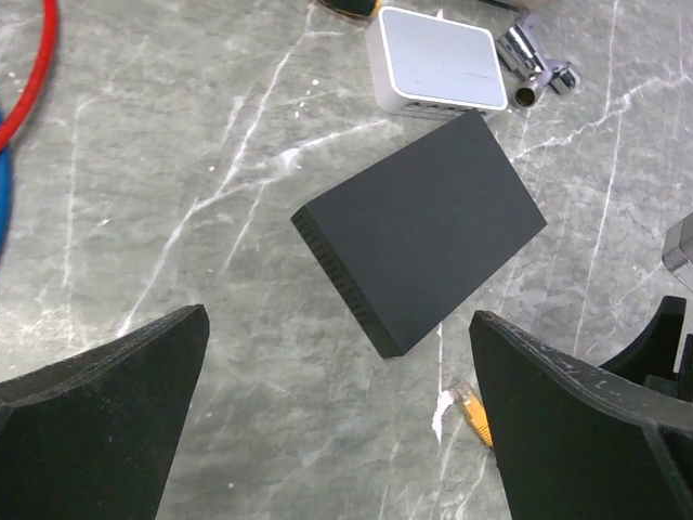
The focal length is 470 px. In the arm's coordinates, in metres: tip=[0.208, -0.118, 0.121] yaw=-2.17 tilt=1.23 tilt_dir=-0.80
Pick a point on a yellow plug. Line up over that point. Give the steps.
Yellow plug: at (463, 389)
Going straight down, the gripper lands at: (242, 349)
Offset right in the image ≈ 0.143 m
Offset up in the image ≈ -0.018 m
Image right, in the arm's axes = (cos(yaw), sin(yaw)) = (cos(-2.17), sin(-2.17)) = (-0.564, -0.826)
Image up, in the arm's axes = (-sin(yaw), cos(yaw)) = (0.826, -0.564)
Move = offset right × image right + offset up × image up = 0.143 × (-0.564, -0.826) + (-0.018) × (0.826, -0.564) = (-0.096, -0.108) m
Target = tip + move = (0.208, -0.118) + (-0.096, -0.108) = (0.112, -0.226) m
Length of the move = √((-0.096)² + (-0.108)²) = 0.144 m
Already lined up (within 0.02 m)? 0.144 ≥ 0.02, so no
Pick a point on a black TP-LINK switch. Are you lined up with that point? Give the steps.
Black TP-LINK switch: at (419, 226)
Going straight down, the gripper lands at: (242, 349)
Offset right in the image ≈ 0.093 m
Offset up in the image ≈ 0.076 m
Image right, in the arm's axes = (cos(yaw), sin(yaw)) = (cos(-2.17), sin(-2.17)) = (-0.564, -0.826)
Image up, in the arm's axes = (-sin(yaw), cos(yaw)) = (0.826, -0.564)
Move = offset right × image right + offset up × image up = 0.093 × (-0.564, -0.826) + 0.076 × (0.826, -0.564) = (0.010, -0.120) m
Target = tip + move = (0.208, -0.118) + (0.010, -0.120) = (0.218, -0.238) m
Length of the move = √(0.010² + (-0.120)²) = 0.120 m
Lined up (within 0.02 m)? 0.120 ≥ 0.02, so no
